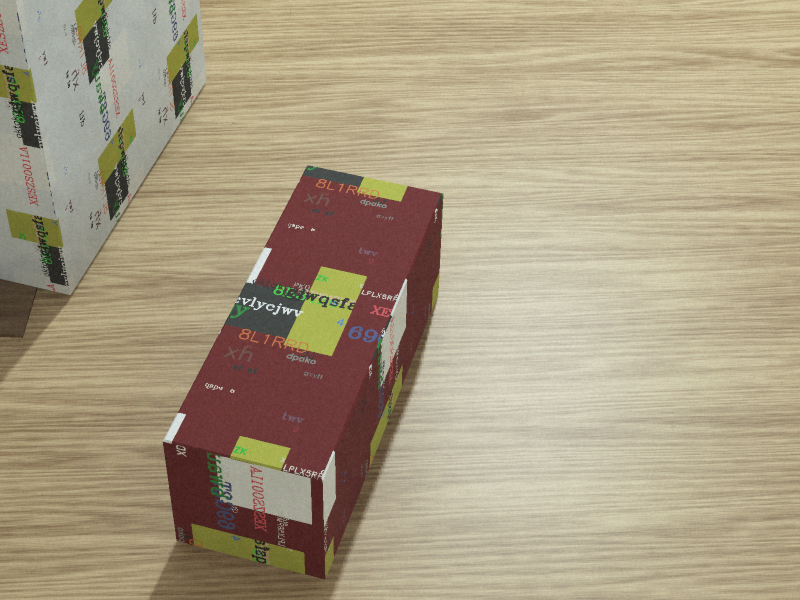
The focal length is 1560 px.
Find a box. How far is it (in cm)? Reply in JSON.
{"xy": [306, 373], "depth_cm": 70.2}
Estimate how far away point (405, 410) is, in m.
0.785
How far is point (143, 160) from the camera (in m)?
0.894
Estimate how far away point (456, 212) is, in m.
0.890
